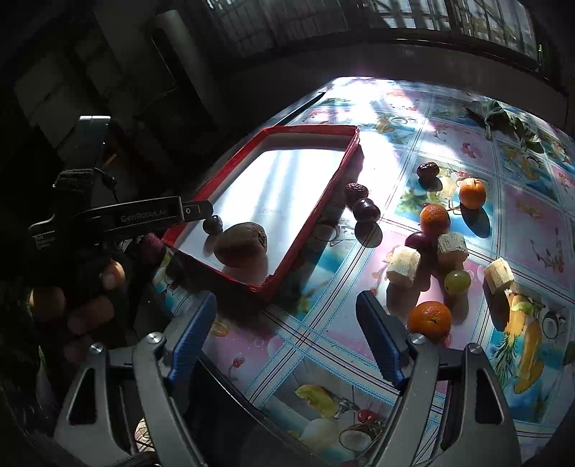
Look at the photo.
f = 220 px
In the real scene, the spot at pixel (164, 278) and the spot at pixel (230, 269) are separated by 4.6 inches, point to point.
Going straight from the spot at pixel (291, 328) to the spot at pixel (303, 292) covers 1.5 inches.
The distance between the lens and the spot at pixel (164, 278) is 11.0 inches.
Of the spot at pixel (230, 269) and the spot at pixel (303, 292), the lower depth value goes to the spot at pixel (303, 292).
